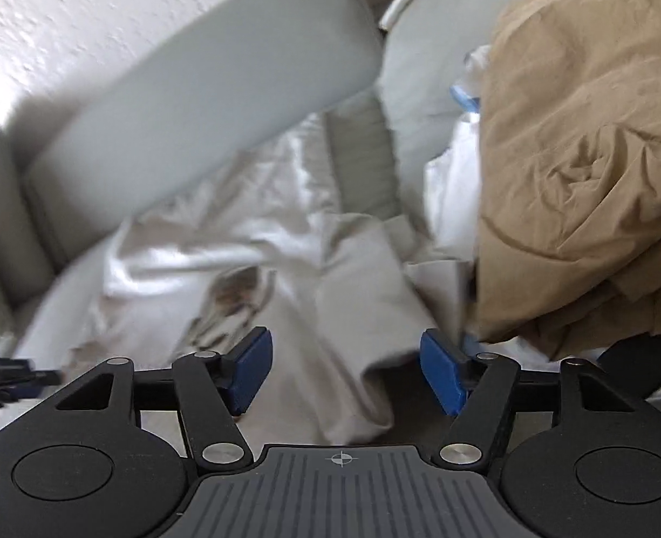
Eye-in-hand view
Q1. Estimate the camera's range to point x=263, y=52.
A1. 59.2 cm.

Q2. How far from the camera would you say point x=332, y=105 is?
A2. 60.1 cm.

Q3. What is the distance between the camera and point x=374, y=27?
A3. 54.8 cm.

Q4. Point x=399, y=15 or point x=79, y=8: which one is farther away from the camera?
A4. Point x=79, y=8.

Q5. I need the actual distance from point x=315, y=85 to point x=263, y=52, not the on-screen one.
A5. 10.9 cm.

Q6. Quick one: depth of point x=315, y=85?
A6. 59.4 cm.

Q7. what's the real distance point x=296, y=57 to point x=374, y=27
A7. 13.3 cm.

